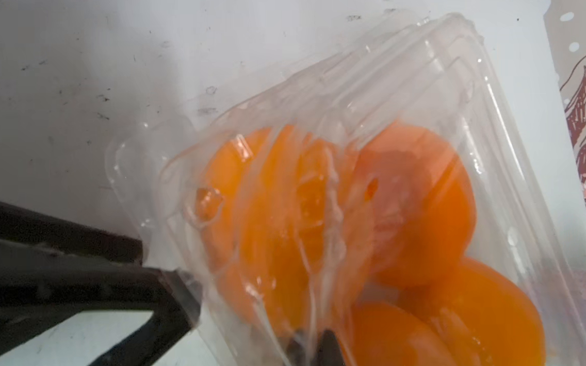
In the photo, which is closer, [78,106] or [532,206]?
[78,106]

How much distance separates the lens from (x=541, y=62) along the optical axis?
325 millimetres

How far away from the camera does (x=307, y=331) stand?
3.72 inches

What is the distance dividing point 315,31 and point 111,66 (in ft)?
0.38

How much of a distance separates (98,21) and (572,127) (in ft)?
1.48

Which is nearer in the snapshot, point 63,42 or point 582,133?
point 63,42

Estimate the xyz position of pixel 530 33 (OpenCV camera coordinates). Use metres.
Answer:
(0.236, -0.139, 0.319)

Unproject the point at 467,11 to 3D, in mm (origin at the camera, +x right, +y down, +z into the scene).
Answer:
(149, -137, 276)

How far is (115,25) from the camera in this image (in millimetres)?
159

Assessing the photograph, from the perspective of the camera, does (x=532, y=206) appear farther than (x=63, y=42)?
Yes

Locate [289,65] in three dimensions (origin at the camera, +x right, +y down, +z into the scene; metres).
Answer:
(-0.002, -0.064, 0.198)

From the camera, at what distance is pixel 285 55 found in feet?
0.65

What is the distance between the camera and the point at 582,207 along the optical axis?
33.9 cm

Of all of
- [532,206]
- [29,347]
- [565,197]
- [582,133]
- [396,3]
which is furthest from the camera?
[582,133]

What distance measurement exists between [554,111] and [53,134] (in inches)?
15.95

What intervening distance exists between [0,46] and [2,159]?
0.04 metres

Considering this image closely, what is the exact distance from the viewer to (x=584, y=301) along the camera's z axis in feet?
0.80

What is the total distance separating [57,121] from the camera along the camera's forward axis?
14.8cm

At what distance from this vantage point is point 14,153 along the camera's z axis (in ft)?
0.47

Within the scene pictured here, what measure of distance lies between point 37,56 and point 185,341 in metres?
0.13

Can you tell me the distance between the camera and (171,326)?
125mm

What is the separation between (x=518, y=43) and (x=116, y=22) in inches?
13.22

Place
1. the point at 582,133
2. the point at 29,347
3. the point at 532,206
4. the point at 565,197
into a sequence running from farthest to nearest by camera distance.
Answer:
the point at 582,133 > the point at 565,197 > the point at 532,206 > the point at 29,347
